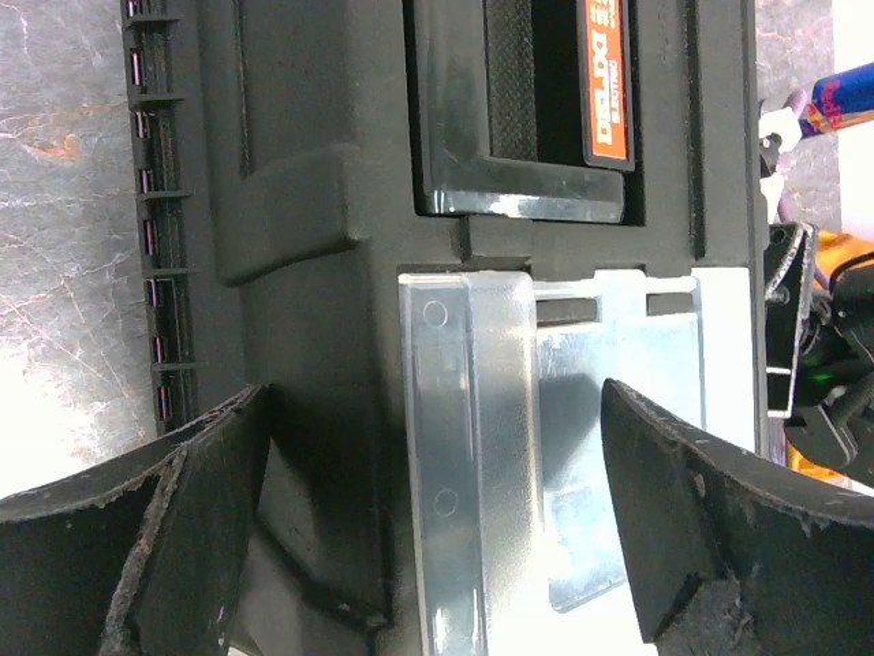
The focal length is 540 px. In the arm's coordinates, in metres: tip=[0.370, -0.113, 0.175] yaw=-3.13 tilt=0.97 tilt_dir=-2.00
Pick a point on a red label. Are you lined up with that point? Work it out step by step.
Red label: pixel (605, 19)
Spot straight below the gripper: (437, 400)
Gap right in the image ≈ 0.046 m
Gap up in the image ≈ 0.109 m
Image right, in the arm's axes = (cos(yaw), sin(yaw)) = (cos(-3.13), sin(-3.13)) = (-1.000, -0.012)
Image up, in the arm's axes = (-sin(yaw), cos(yaw)) = (0.012, -1.000)
Move = gap right * image right + gap up * image up = 0.046 * (-1.000, -0.012) + 0.109 * (0.012, -1.000) = (-0.045, -0.110) m
New position = tip + move = (0.370, -0.113) + (-0.045, -0.110) = (0.325, -0.223) m
Distance to move = sqrt((-0.045)^2 + (-0.110)^2) = 0.119 m
Lined up (within 0.02 m)? 0.119 >= 0.02, so no
